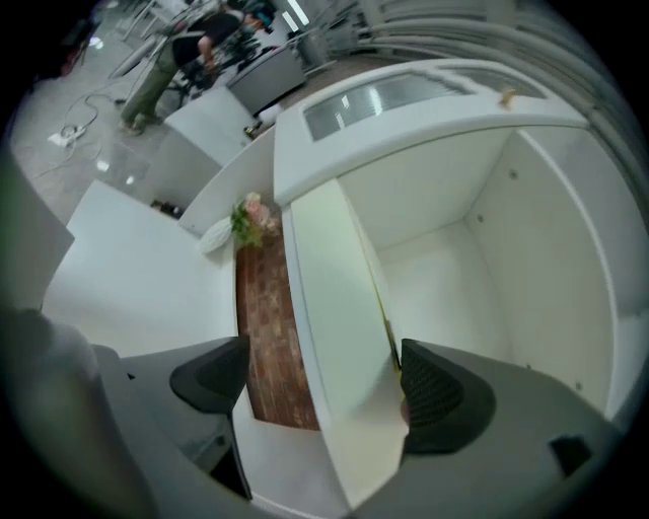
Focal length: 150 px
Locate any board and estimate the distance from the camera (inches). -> (340,295), 4.4 inches
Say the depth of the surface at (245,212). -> 16.3 inches.
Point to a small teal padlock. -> Small teal padlock not found.
